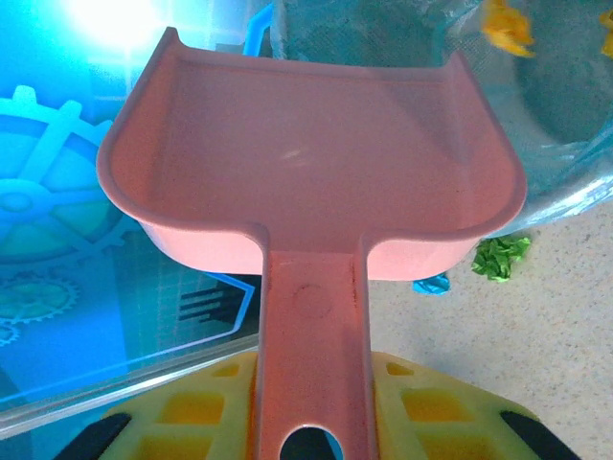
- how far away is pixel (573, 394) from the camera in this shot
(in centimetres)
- about 40.3 cm
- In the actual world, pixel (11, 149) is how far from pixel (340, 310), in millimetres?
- about 404 mm
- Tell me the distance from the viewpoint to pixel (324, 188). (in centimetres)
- about 15.2 cm
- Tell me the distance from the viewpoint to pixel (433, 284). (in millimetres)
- about 530 mm
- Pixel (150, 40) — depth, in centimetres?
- about 33.3 cm
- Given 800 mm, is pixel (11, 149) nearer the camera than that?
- yes
